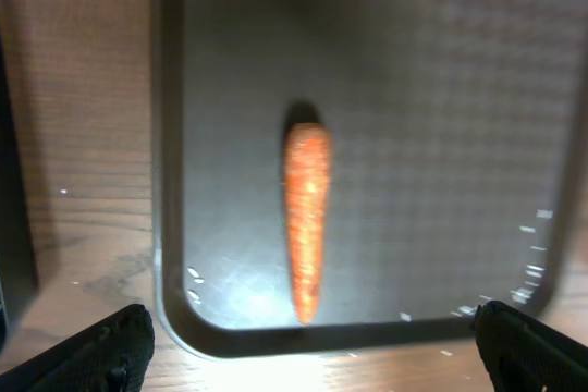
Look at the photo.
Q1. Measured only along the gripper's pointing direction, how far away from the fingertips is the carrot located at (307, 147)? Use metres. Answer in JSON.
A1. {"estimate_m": 0.118}

